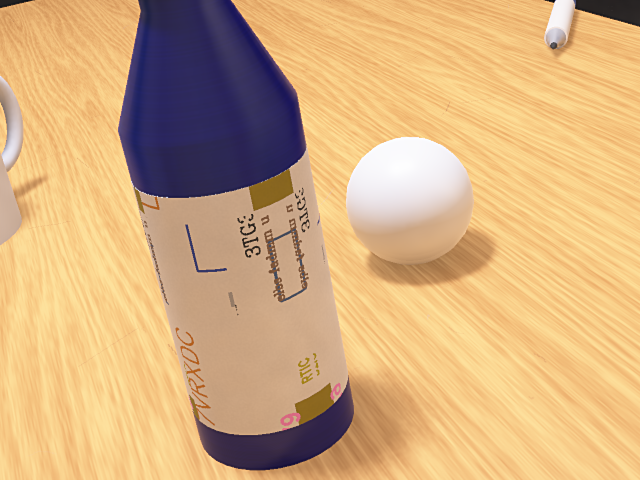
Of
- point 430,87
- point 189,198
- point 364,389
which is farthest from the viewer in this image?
point 430,87

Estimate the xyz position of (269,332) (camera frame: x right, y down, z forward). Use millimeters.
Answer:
(-16, 29, 318)

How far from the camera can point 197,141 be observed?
0.289 meters

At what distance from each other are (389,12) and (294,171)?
605mm

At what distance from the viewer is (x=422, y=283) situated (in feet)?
1.437

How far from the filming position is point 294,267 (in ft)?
1.033

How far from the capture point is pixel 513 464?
1.057 ft

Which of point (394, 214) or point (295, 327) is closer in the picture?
point (295, 327)

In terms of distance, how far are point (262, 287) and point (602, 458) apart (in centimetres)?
12.0

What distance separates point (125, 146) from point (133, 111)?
0.040 ft

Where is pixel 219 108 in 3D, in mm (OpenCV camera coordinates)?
(-29, -38, 289)

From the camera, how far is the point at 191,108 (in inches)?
11.36

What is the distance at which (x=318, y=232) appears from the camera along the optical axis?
326 mm

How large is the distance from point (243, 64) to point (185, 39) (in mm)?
18

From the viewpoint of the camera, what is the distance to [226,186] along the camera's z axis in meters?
0.295

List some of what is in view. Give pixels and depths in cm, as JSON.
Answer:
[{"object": "marker", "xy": [559, 23], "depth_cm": 70.7}]

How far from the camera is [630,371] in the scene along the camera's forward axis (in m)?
0.356

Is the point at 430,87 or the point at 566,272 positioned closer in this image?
the point at 566,272
